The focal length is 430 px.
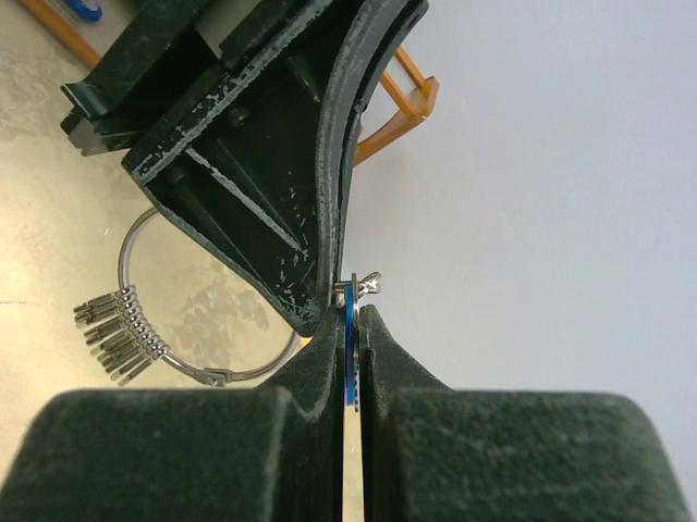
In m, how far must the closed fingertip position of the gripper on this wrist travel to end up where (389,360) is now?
0.057

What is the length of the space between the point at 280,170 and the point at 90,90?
0.054m

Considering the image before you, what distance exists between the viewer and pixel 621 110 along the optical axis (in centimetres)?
50.7

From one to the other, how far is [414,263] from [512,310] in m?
0.166

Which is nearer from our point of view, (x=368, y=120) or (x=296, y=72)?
(x=296, y=72)

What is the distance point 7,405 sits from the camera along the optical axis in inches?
13.74

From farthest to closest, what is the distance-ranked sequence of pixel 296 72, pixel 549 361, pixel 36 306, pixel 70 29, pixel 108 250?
pixel 549 361 → pixel 70 29 → pixel 108 250 → pixel 36 306 → pixel 296 72

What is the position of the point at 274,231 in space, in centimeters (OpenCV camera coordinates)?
(-2.7, -1.2, 14.2)

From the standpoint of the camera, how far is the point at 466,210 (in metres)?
0.629

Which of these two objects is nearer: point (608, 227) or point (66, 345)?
point (66, 345)

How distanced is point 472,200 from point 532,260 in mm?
120

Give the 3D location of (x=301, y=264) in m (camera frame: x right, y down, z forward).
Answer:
(-0.019, -0.001, 0.148)

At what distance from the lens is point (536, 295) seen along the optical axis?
0.610 meters

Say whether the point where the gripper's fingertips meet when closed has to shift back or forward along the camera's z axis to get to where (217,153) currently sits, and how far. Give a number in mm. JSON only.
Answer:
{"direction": "back", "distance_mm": 18}

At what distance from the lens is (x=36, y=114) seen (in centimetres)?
45.1

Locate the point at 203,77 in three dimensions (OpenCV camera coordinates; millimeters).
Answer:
(-41, -51, 113)

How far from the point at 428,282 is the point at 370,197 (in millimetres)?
167

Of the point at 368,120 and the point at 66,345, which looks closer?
the point at 66,345

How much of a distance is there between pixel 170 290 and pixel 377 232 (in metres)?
0.343

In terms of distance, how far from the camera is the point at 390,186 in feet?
2.233

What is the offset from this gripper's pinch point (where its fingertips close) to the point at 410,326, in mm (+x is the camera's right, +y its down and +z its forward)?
(93, 86, 576)

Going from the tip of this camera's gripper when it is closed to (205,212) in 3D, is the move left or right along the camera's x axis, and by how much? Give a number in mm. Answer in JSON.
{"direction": "left", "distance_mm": 50}

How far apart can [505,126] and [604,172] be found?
0.451ft

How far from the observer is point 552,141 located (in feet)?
1.807

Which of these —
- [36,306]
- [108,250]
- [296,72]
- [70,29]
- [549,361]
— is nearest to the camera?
[296,72]

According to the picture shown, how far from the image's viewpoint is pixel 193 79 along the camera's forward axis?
0.124 metres

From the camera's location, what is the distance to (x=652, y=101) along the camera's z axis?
49.1cm
